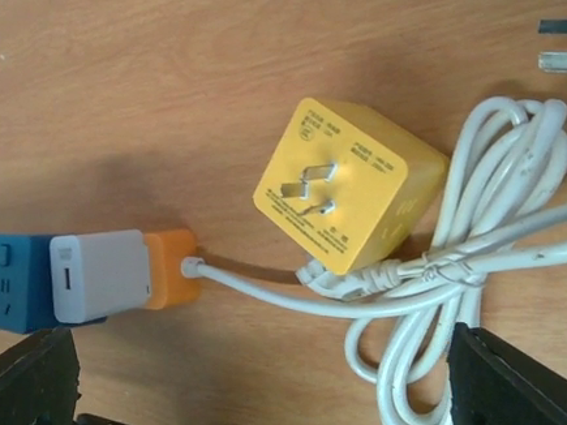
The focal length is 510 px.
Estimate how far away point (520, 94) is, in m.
0.232
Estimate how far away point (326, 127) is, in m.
0.222
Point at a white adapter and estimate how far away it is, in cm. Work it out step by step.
Pixel: (101, 278)
Opposite edges: (52, 281), (149, 272)
Size in pixels = √((149 - 52)² + (281 - 272)²) = 97 px
Real size ≈ 5.7 cm
Distance from the camera = focal length · real size / size in pixels = 510 · 5.7 / 97 = 30.0 cm
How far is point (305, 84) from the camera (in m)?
0.299
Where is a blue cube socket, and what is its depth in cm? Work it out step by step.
Pixel: (17, 293)
Opposite edges: (19, 235), (19, 333)
Size in pixels = 333 - 235 = 98 px
Real size ≈ 5.8 cm
Distance from the camera = focal length · real size / size in pixels = 510 · 5.8 / 98 = 30.2 cm
